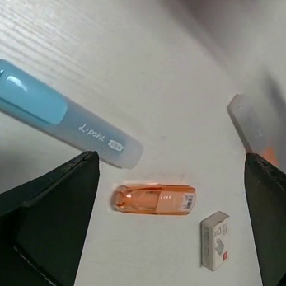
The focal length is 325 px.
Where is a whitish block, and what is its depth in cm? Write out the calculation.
Pixel: (214, 239)
Endpoints: (214, 213), (214, 270)
Span in pixels = 270 - 213 = 57 px
Physical span ≈ 6.1 cm
Depth = focal length * physical span / span in pixels = 325 * 6.1 / 57 = 34.8 cm
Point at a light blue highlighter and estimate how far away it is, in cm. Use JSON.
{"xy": [57, 115], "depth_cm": 18.9}
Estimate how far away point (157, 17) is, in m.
0.249
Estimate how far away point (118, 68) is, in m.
0.233
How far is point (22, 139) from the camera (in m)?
0.194
